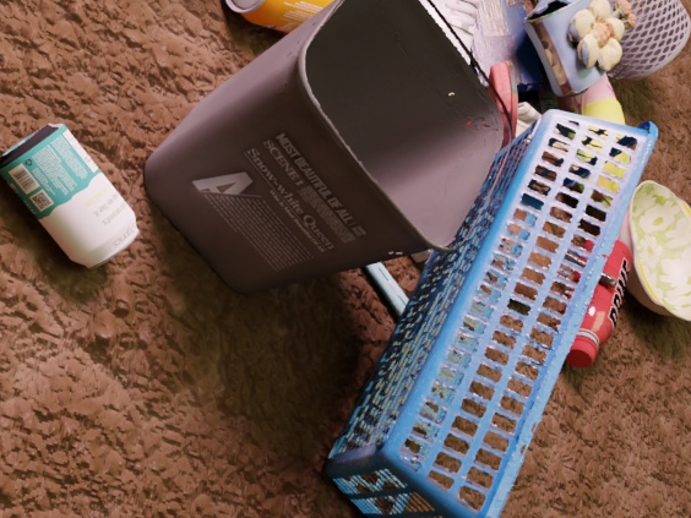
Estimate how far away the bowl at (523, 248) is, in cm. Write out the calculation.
Endpoints: (537, 216), (510, 288)
Real size ≈ 8.5 cm
Apparent size = √((537 - 510)² + (288 - 216)²) = 77 px
Focal length ≈ 1120 px
Depth = focal length · real size / apparent size = 1120 · 8.5 / 77 = 123.6 cm
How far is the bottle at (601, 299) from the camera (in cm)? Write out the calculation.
Endpoints: (629, 245), (578, 367)
Real size ≈ 15.5 cm
Apparent size = √((629 - 578)² + (367 - 245)²) = 132 px
Depth = focal length · real size / apparent size = 1120 · 15.5 / 132 = 131.5 cm
